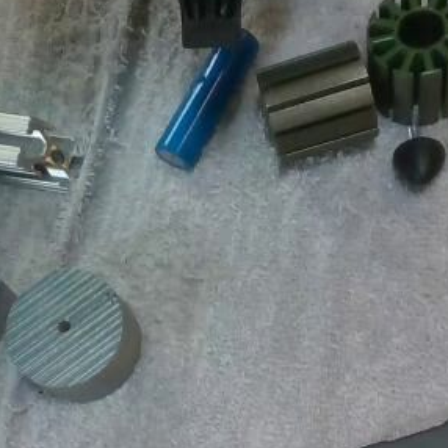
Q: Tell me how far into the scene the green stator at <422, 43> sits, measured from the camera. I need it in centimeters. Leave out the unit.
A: 37.2
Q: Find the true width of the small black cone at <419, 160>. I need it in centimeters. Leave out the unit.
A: 2.1
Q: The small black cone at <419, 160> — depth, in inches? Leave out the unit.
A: 14.8
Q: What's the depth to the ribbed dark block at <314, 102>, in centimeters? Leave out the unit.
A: 37.7
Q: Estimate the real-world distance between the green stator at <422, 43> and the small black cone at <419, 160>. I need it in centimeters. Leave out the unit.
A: 4.5
